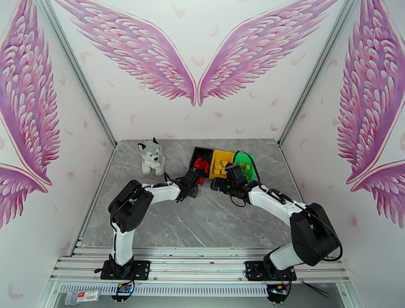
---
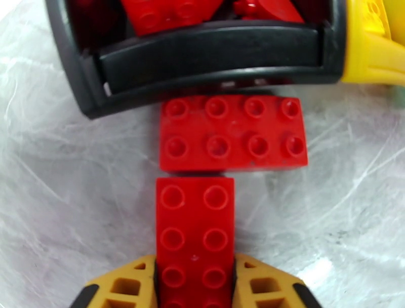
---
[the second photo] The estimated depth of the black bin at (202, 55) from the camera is 7 cm.
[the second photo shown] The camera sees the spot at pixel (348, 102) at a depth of 10 cm.
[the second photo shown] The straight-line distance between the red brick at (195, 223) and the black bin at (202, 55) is 6 cm.
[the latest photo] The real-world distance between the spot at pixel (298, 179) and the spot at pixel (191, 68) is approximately 7 cm.
